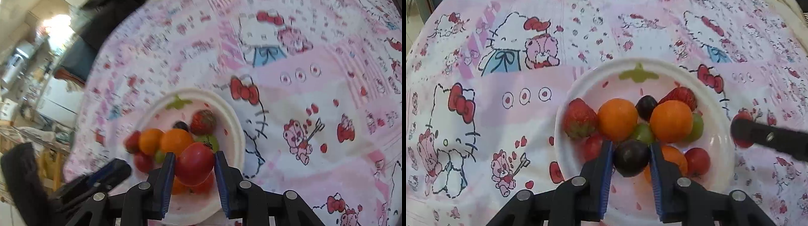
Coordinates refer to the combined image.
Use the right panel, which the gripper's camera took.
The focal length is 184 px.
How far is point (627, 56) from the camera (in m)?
0.235
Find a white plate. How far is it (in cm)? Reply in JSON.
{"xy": [718, 148], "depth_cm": 19.9}
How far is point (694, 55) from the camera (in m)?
0.253
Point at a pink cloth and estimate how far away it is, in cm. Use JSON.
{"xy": [509, 118], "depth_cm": 16.2}
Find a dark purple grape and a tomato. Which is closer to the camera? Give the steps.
Dark purple grape: pixel (631, 158), depth ≈ 11.0 cm
Tomato: pixel (744, 144), depth ≈ 13.4 cm
Compare the depths: 11.0 < 13.4
Closer to the camera: dark purple grape
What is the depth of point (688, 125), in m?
0.174
